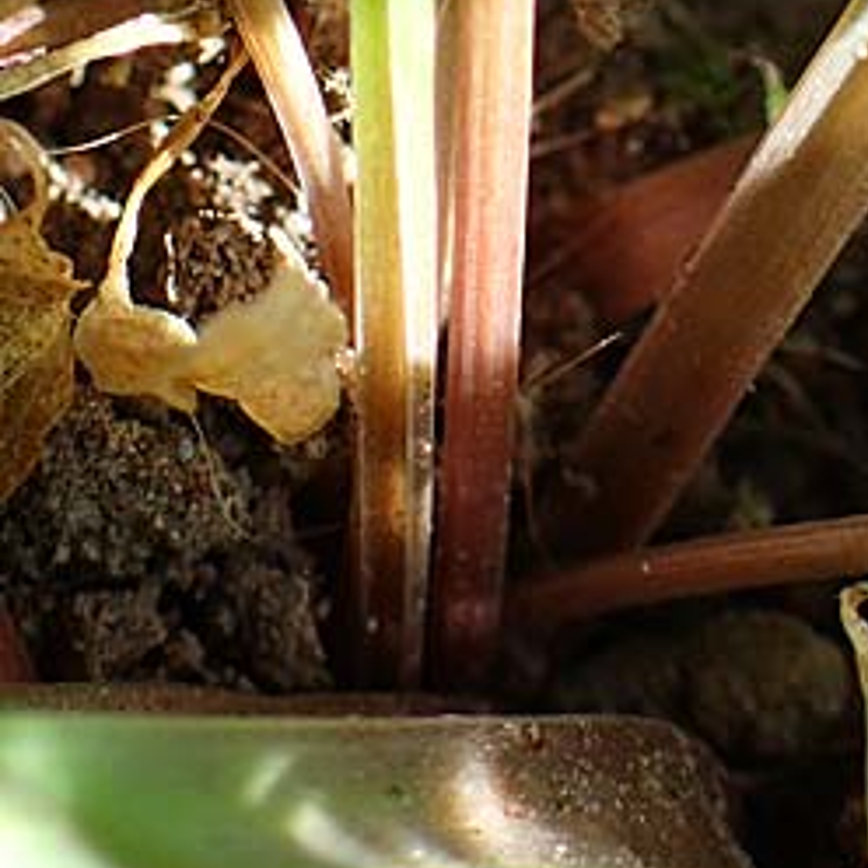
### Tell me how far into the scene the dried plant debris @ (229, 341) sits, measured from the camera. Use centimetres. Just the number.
28.2

